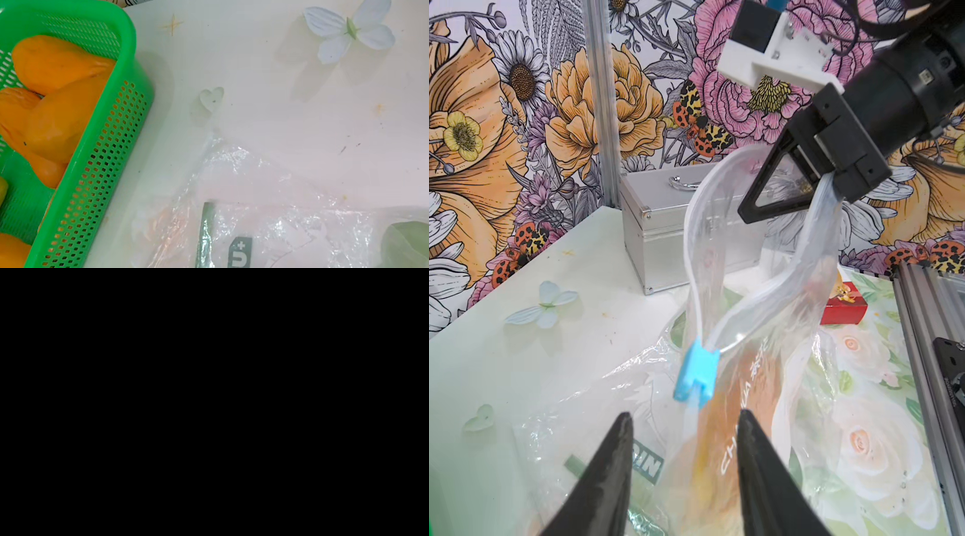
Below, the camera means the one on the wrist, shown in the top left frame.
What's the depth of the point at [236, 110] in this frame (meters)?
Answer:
0.443 meters
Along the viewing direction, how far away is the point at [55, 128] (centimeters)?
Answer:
42.8 centimeters
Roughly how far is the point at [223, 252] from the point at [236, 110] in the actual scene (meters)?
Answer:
0.164 meters
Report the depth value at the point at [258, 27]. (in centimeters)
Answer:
47.7 centimeters
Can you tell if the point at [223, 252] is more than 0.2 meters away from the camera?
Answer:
Yep
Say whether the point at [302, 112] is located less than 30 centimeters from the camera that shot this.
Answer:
Nope
